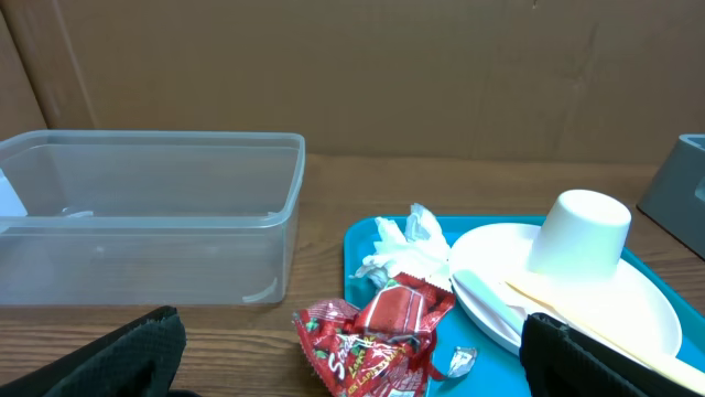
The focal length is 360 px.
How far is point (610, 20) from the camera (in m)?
0.52
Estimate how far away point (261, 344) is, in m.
0.28
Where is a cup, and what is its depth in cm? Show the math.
Pixel: (578, 243)
Endpoints: (566, 281), (595, 192)
Apparent size = √((595 - 566)² + (281 - 192)²) = 94 px
True size ≈ 8.6 cm
Distance from the camera = focal length × true size / apparent size = 360 × 8.6 / 94 = 32.9 cm
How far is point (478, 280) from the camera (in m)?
0.32
